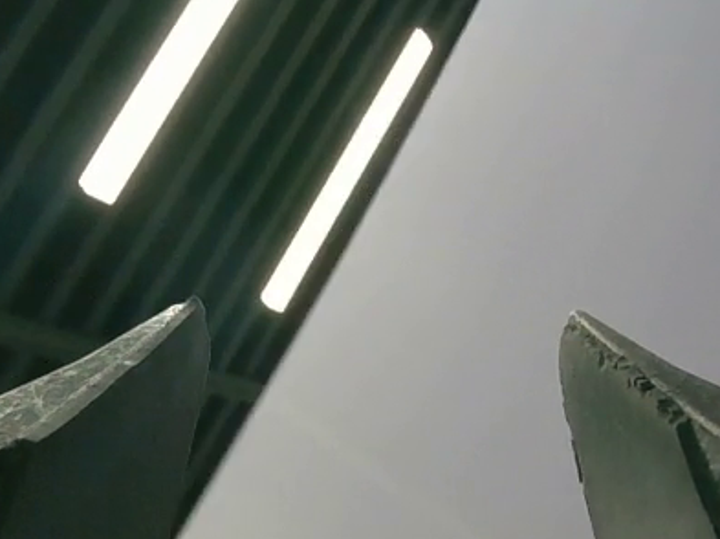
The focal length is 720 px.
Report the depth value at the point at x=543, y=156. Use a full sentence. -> The point at x=543, y=156 lies at roughly 79.3 centimetres from the camera.
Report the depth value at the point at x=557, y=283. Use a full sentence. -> The point at x=557, y=283 lies at roughly 74.2 centimetres from the camera.
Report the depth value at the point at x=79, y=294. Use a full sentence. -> The point at x=79, y=294 lies at roughly 208.3 centimetres from the camera.
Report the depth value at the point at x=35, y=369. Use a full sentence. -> The point at x=35, y=369 lies at roughly 212.1 centimetres from the camera.
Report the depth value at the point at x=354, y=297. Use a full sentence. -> The point at x=354, y=297 lies at roughly 85.2 centimetres from the camera.
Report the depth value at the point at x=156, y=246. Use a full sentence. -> The point at x=156, y=246 lies at roughly 217.3 centimetres from the camera.
